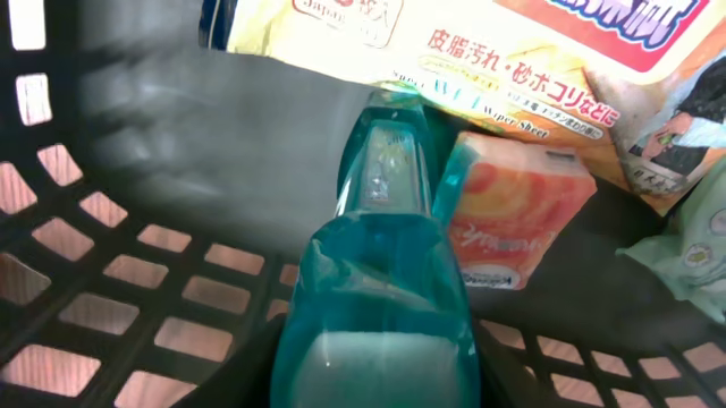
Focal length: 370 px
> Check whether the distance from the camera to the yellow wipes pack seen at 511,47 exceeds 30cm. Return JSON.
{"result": false}
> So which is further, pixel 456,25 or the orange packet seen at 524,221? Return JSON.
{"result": "orange packet seen at 524,221"}
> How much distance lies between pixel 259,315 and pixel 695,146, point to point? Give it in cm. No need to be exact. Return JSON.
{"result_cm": 19}
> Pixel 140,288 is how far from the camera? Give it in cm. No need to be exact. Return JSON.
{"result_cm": 15}
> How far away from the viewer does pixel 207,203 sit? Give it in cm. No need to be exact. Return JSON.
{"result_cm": 19}
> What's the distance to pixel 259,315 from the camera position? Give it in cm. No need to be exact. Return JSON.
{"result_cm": 16}
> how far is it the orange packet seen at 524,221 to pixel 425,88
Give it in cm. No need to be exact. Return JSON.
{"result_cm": 7}
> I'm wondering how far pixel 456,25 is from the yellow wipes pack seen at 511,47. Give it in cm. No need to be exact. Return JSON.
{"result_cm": 2}
